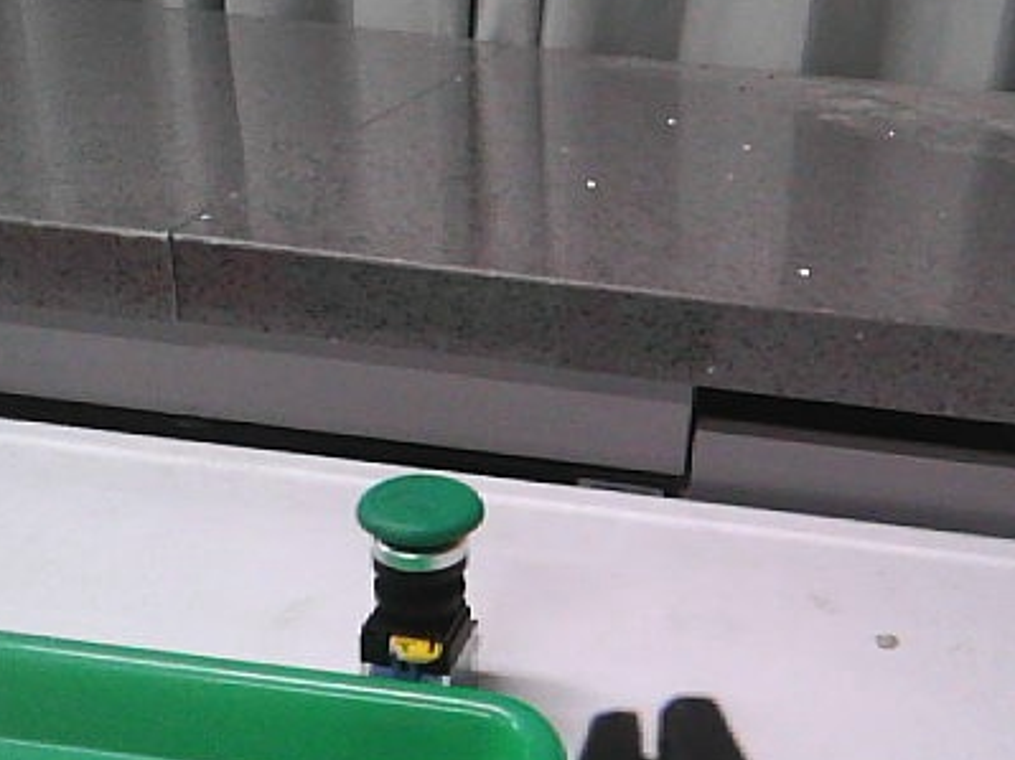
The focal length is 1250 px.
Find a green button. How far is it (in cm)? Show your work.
Position in the image: (410, 512)
Edge pixels: (357, 513), (482, 513)
Apparent size = 482 - 357 = 125 px
Actual size ≈ 3.7 cm
Depth = focal length · actual size / apparent size = 1250 · 3.7 / 125 = 37.0 cm
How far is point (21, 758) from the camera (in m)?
0.375
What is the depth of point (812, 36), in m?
0.958
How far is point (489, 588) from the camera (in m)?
0.482
